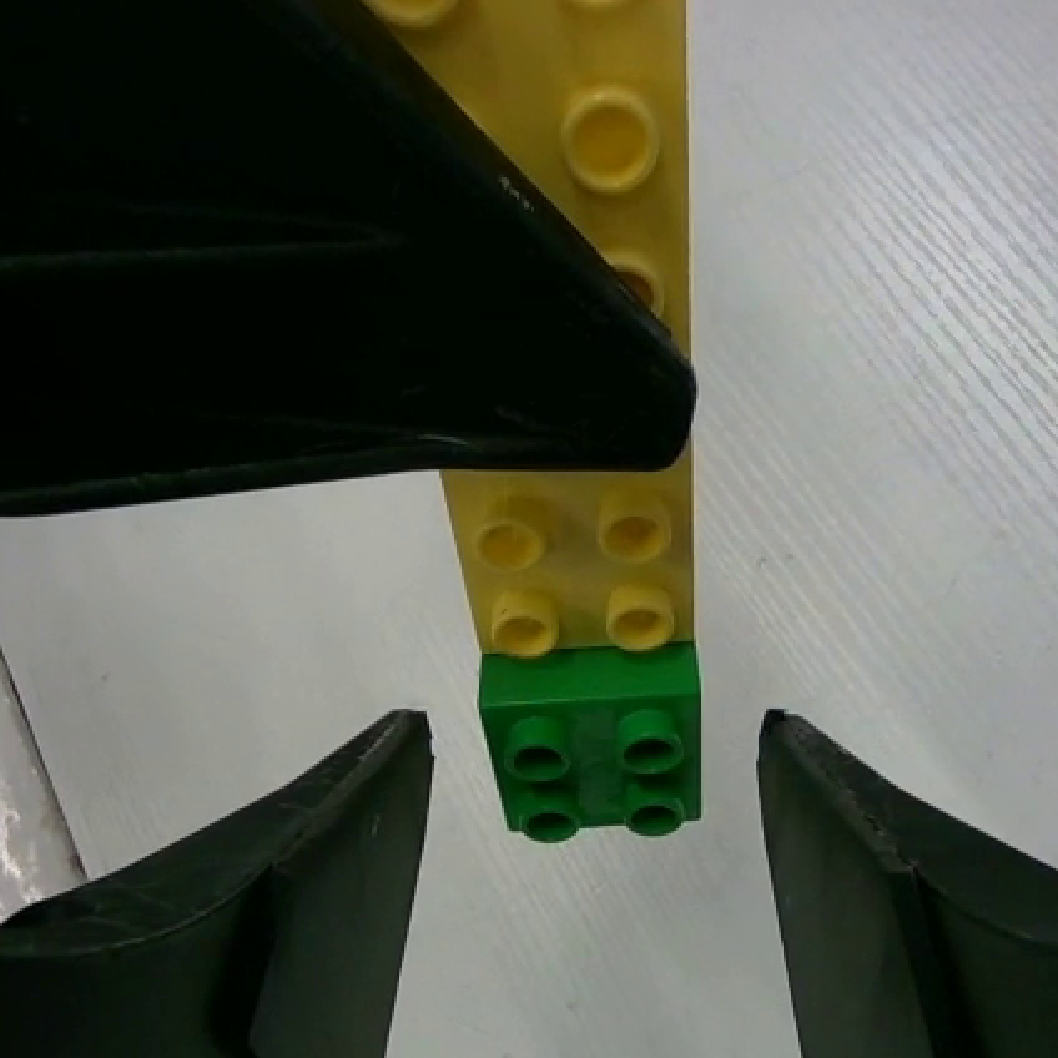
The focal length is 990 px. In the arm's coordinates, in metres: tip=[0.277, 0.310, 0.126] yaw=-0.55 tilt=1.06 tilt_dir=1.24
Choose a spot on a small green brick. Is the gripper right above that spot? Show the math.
Small green brick: pixel (590, 729)
Where the gripper would land: (590, 732)
Offset right in the picture ≈ 0.005 m
Offset up in the picture ≈ 0.000 m
Picture right, in the arm's axes = (cos(yaw), sin(yaw)) = (cos(-0.55), sin(-0.55)) = (0.853, -0.523)
Picture up, in the arm's axes = (-sin(yaw), cos(yaw)) = (0.523, 0.853)
Move = offset right * picture right + offset up * picture up = 0.005 * (0.853, -0.523) + 0.000 * (0.523, 0.853) = (0.004, -0.003) m
New position = tip + move = (0.277, 0.310) + (0.004, -0.003) = (0.281, 0.307) m
Length of the move = sqrt(0.004^2 + (-0.003)^2) = 0.005 m
Lined up (within 0.02 m)? 0.005 < 0.02, so yes
